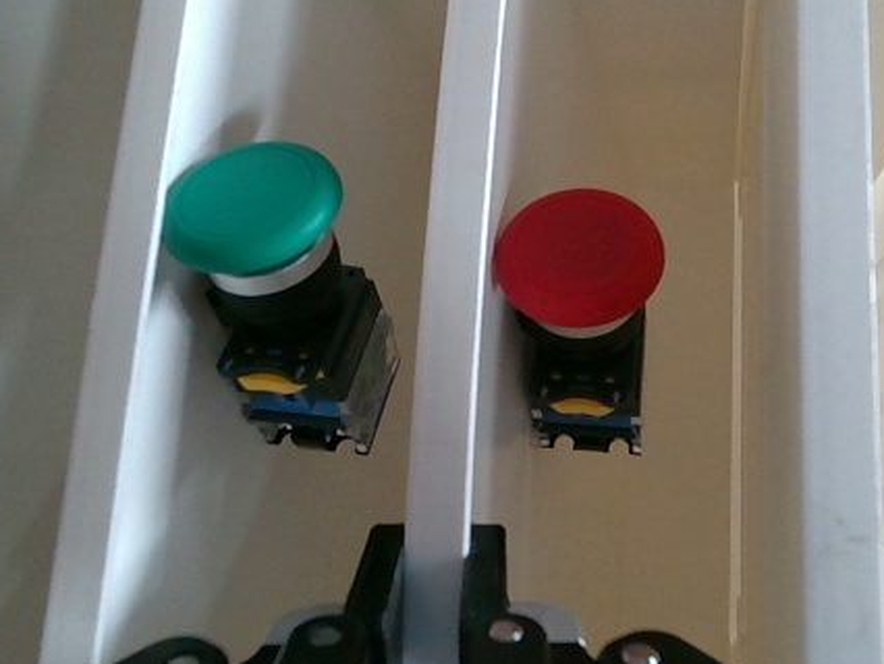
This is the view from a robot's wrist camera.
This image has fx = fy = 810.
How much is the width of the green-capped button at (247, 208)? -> 3.5 cm
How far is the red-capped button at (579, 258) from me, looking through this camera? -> 17.9 cm
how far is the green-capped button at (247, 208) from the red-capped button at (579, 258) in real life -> 7.2 cm
